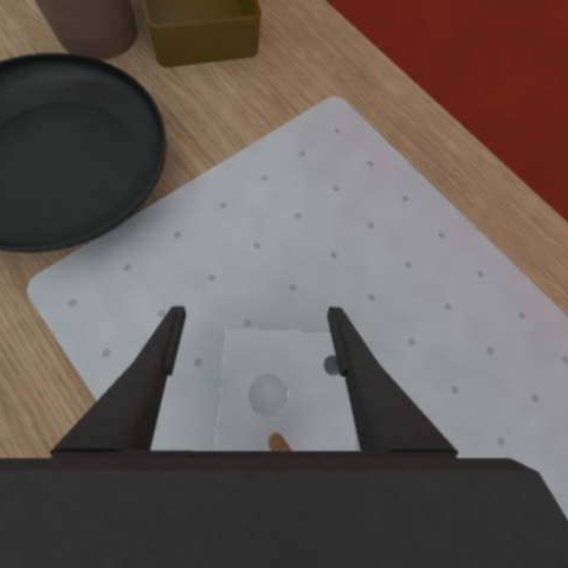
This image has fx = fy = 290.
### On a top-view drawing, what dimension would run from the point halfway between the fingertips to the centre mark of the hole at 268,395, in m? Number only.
0.05

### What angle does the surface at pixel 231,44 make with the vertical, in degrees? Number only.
0

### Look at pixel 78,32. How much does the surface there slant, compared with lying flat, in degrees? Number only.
87

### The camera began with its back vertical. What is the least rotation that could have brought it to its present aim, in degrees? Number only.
71

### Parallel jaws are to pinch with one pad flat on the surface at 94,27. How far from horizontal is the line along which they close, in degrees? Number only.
2

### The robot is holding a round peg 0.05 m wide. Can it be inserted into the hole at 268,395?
nope

